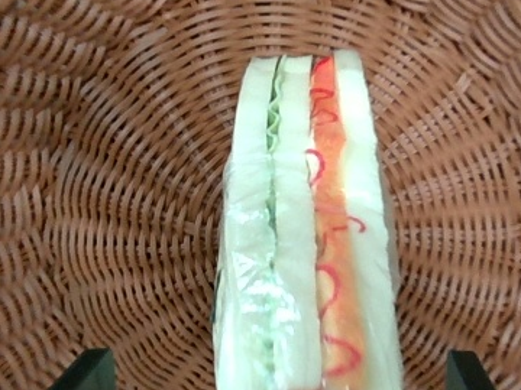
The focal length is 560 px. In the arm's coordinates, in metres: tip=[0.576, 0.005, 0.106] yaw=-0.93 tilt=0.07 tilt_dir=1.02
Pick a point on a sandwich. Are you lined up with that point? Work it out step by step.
Sandwich: at (307, 288)
Spot straight below the gripper: (285, 358)
Gap right in the picture ≈ 0.007 m
Gap up in the picture ≈ 0.022 m
Picture right, in the arm's axes = (cos(yaw), sin(yaw)) = (cos(-0.93), sin(-0.93)) = (0.598, -0.802)
Picture up, in the arm's axes = (-sin(yaw), cos(yaw)) = (0.802, 0.598)
Move = gap right × picture right + gap up × picture up = 0.007 × (0.598, -0.802) + 0.022 × (0.802, 0.598) = (0.022, 0.008) m
New position = tip + move = (0.576, 0.005) + (0.022, 0.008) = (0.598, 0.013) m
Length of the move = √(0.022² + 0.008²) = 0.023 m
Lined up (within 0.02 m)? 0.023 ≥ 0.02, so no
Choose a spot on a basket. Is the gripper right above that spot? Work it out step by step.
Basket: at (34, 187)
Spot straight below the gripper: (285, 358)
Gap right in the picture ≈ -0.121 m
Gap up in the picture ≈ 0.040 m
Picture right, in the arm's axes = (cos(yaw), sin(yaw)) = (cos(-0.93), sin(-0.93)) = (0.598, -0.802)
Picture up, in the arm's axes = (-sin(yaw), cos(yaw)) = (0.802, 0.598)
Move = gap right × picture right + gap up × picture up = -0.121 × (0.598, -0.802) + 0.040 × (0.802, 0.598) = (-0.040, 0.121) m
New position = tip + move = (0.576, 0.005) + (-0.040, 0.121) = (0.536, 0.126) m
Length of the move = √((-0.040)² + 0.121²) = 0.127 m
Lined up (within 0.02 m)? 0.127 ≥ 0.02, so no
